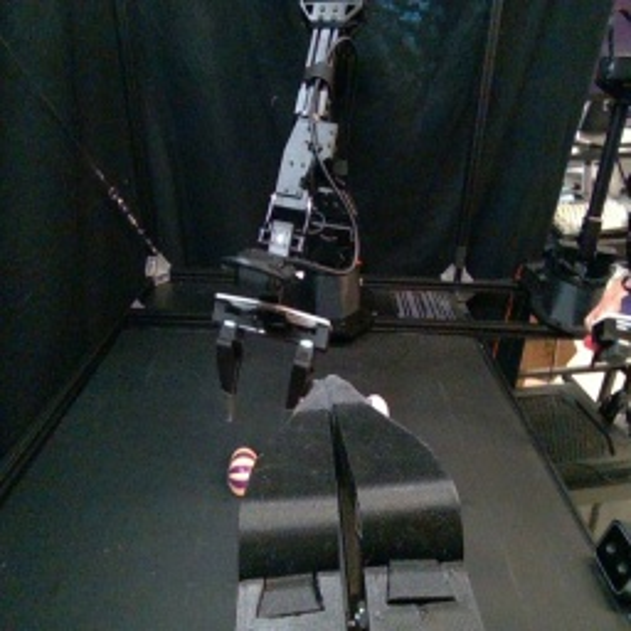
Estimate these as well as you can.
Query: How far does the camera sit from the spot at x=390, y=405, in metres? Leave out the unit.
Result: 0.730
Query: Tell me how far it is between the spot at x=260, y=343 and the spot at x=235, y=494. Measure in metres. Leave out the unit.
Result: 0.333
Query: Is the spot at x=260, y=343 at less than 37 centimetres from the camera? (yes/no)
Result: no
